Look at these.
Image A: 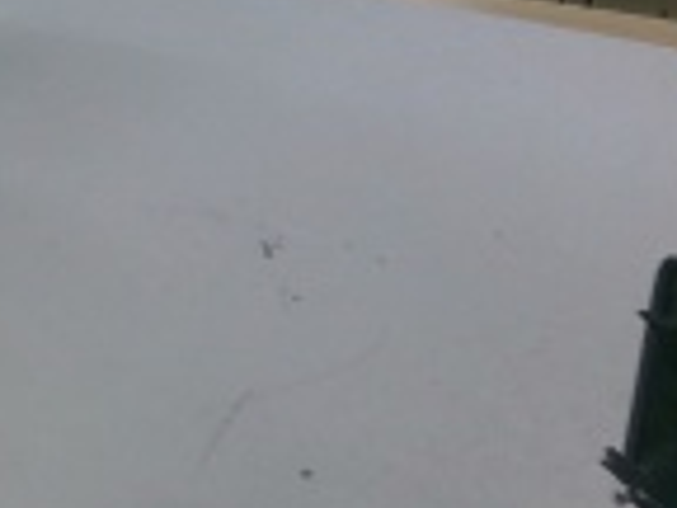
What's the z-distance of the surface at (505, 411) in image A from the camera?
About 23.1 centimetres.
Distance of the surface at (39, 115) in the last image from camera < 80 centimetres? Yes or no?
yes
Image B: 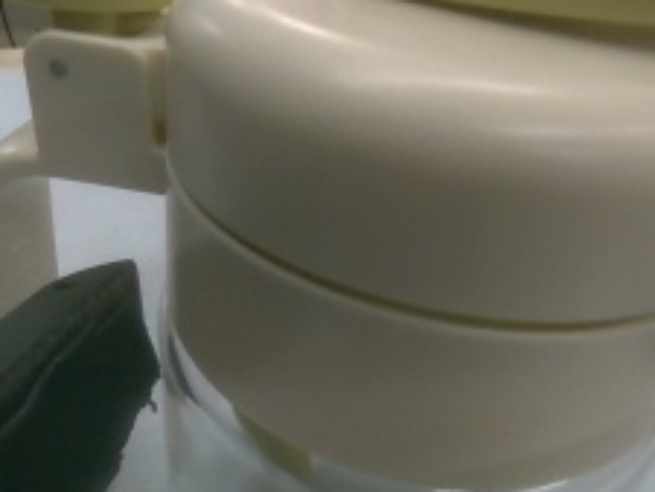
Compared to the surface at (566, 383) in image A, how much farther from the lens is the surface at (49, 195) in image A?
Looks like 5.5 centimetres.
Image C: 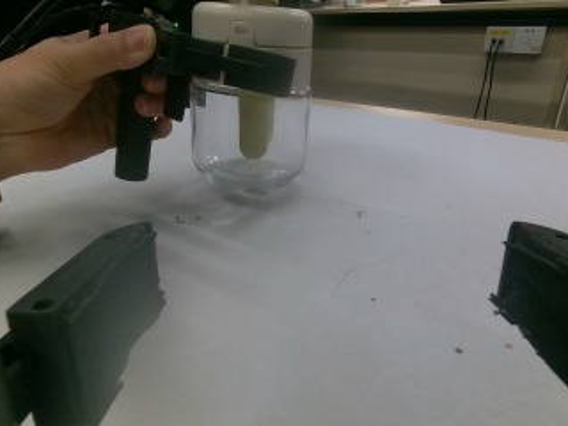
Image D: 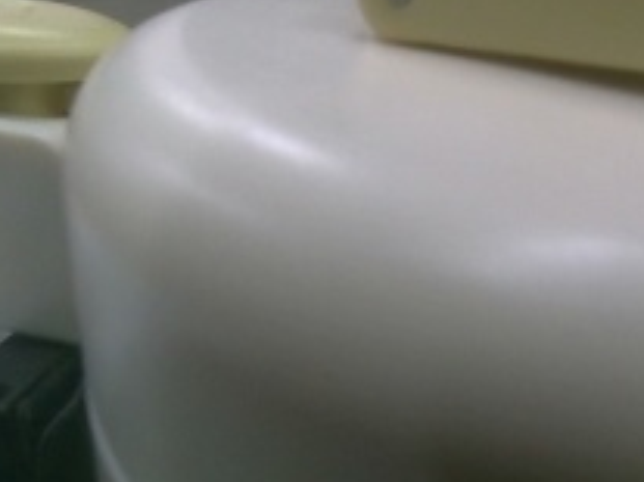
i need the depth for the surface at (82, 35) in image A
That's 41.9 centimetres.
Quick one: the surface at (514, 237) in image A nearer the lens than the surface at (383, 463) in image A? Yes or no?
no
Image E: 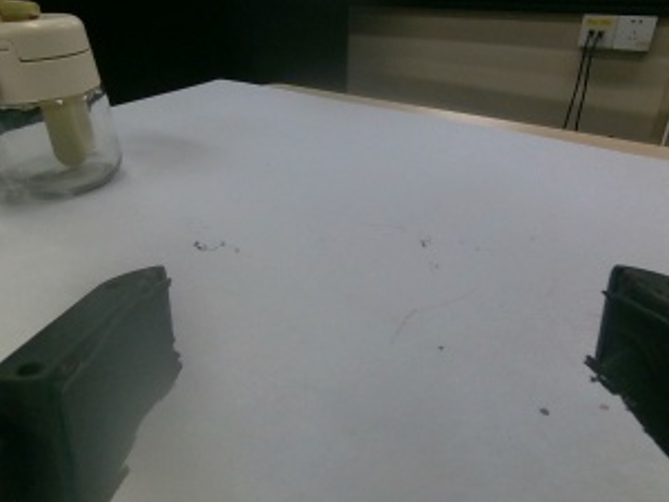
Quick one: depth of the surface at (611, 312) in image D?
Roughly 4.2 centimetres from the viewpoint.
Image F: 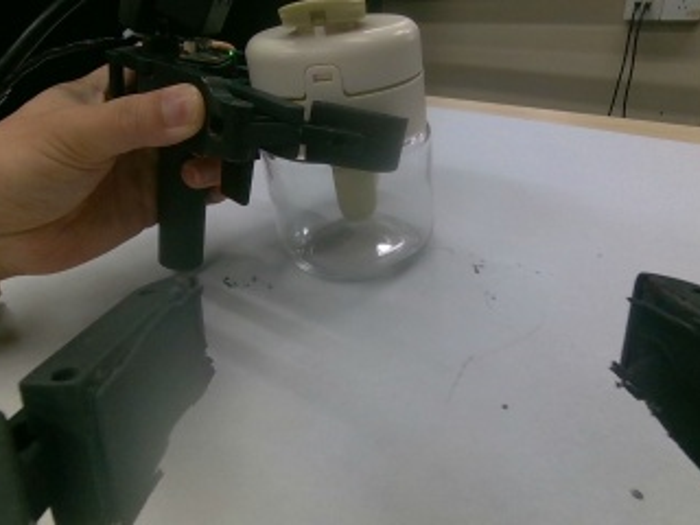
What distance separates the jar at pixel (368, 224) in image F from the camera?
22.8 centimetres from the camera.
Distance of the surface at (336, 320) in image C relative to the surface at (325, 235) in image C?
It's about 7.6 centimetres.
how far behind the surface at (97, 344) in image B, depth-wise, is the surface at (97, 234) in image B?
Looks like 16.0 centimetres.
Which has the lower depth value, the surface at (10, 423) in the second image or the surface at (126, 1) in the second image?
The nearer one is the surface at (10, 423) in the second image.
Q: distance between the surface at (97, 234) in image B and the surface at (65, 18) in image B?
Estimated: 15.9 centimetres.
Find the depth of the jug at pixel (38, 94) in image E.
Looks like 31.0 centimetres.
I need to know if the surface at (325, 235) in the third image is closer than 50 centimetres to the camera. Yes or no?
yes
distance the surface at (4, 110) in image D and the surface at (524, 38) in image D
About 5.8 centimetres, straight-line.
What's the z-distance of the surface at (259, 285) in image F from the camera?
It's roughly 25.2 centimetres from the lens.
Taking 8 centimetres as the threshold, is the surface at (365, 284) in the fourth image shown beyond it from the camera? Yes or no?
no
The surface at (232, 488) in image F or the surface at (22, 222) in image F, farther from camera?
Farther: the surface at (22, 222) in image F
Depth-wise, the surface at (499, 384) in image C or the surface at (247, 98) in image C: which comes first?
The closer one is the surface at (499, 384) in image C.
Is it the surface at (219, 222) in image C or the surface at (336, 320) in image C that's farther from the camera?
The surface at (219, 222) in image C.
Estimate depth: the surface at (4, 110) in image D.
8.2 centimetres.
